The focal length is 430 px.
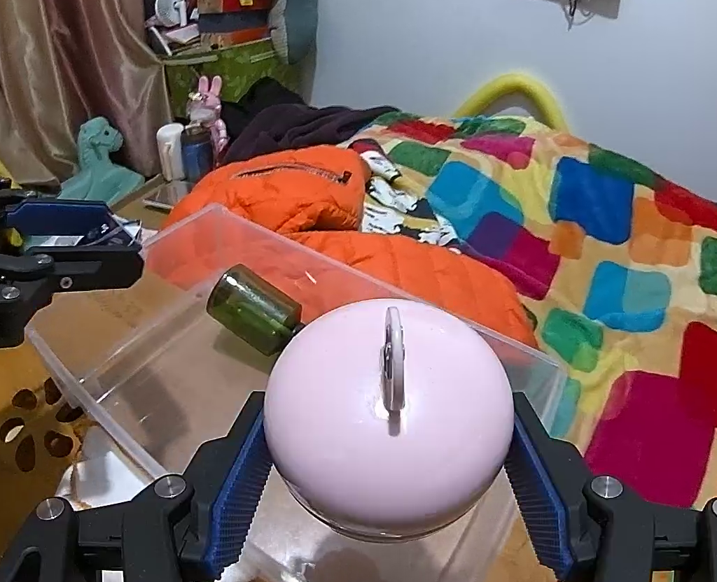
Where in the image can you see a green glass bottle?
(252,310)

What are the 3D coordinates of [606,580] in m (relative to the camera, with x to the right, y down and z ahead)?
(0.036, 0.043, 0.046)

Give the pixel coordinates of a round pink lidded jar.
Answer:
(388, 390)

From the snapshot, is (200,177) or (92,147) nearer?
(200,177)

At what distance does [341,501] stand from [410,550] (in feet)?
0.478

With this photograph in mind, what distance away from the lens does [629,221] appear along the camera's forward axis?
576 mm

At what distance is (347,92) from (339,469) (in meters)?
1.898

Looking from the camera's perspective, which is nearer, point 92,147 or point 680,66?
point 680,66

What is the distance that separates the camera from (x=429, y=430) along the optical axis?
0.086m

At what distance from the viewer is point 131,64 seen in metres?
1.485

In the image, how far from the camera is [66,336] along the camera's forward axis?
0.944 ft

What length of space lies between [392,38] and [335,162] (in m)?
1.326

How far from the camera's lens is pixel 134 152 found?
170.4 cm

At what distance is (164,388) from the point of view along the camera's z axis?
26.2cm

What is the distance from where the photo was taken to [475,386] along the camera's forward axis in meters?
0.094

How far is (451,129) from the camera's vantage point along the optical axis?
0.880 metres

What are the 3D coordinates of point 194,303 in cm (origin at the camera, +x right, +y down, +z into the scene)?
(-12.3, 0.9, 30.9)

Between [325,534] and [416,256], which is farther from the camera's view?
[416,256]

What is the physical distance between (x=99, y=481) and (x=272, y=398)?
133 mm
